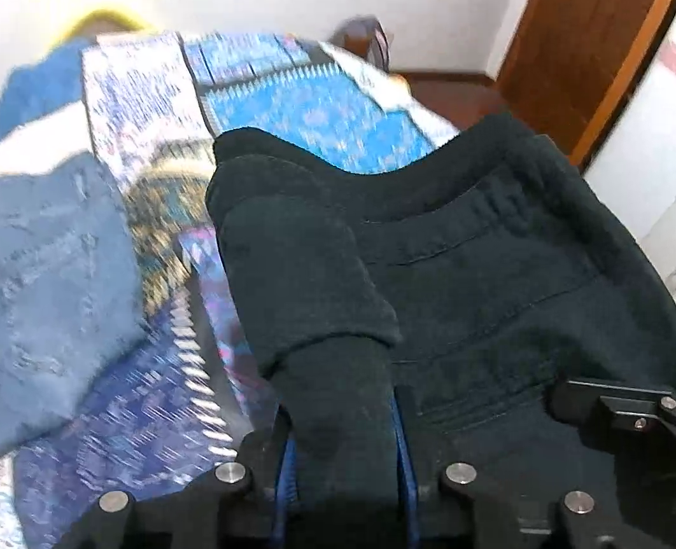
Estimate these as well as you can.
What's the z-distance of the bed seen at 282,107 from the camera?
0.501 m or so.
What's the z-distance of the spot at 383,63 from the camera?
1.450 m or so.
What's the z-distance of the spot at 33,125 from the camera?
0.402 m or so.
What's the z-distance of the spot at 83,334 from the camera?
0.272 m or so.
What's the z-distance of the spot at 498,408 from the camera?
0.135 m or so.
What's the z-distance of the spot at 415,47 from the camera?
1.774 m or so.
